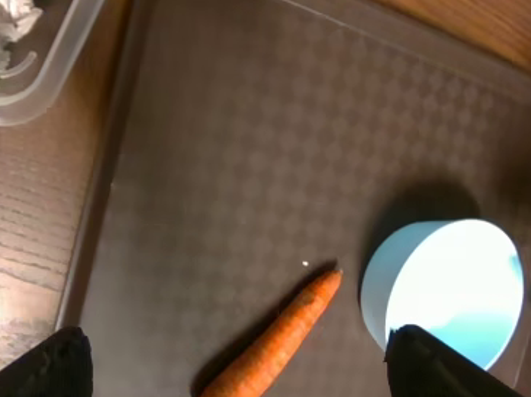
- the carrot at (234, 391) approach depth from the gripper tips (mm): 132
